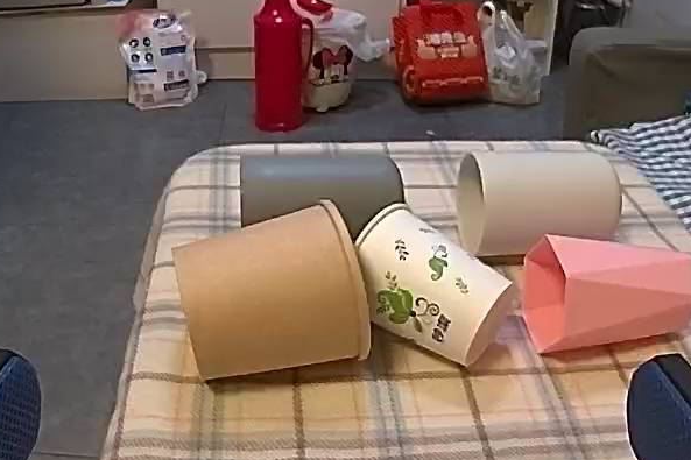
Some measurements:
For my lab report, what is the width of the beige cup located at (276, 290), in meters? 0.089
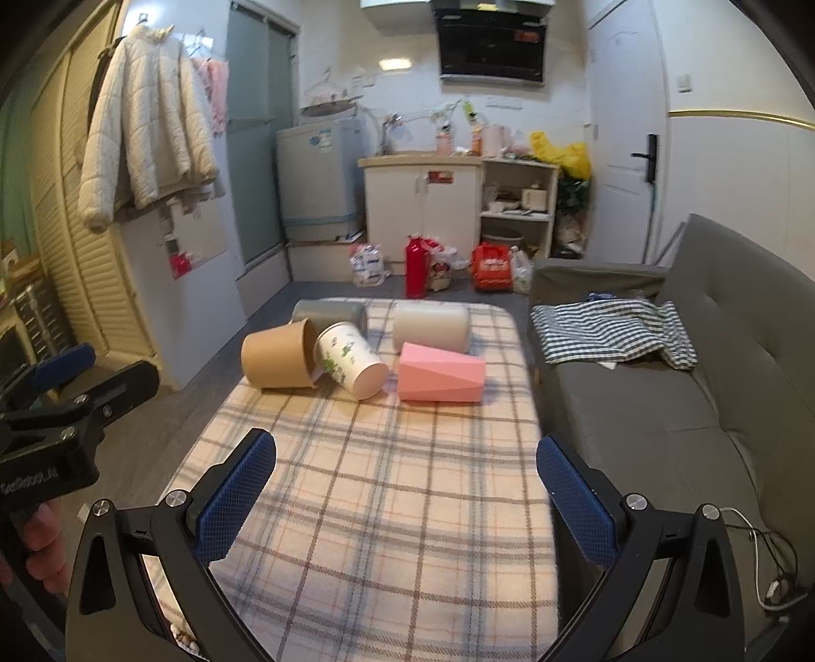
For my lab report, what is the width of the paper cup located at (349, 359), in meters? 0.059
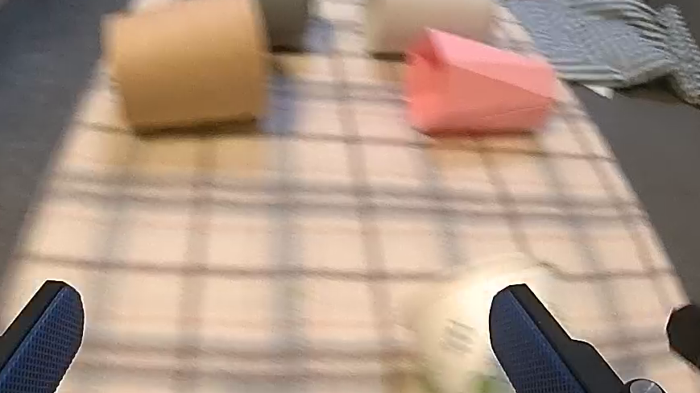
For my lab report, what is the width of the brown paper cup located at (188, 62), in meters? 0.090
